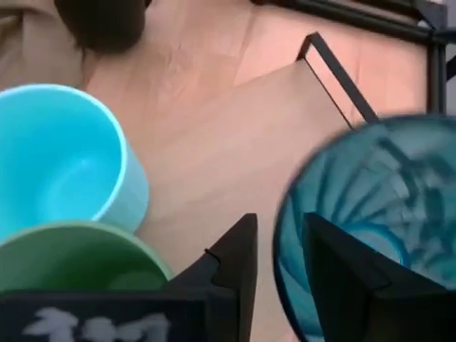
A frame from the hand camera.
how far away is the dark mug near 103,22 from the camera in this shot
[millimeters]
372

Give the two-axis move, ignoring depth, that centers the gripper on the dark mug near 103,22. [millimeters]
left by 189, up by 96

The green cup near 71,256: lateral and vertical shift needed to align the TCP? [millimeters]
left by 95, down by 33

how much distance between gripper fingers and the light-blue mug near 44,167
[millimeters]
184

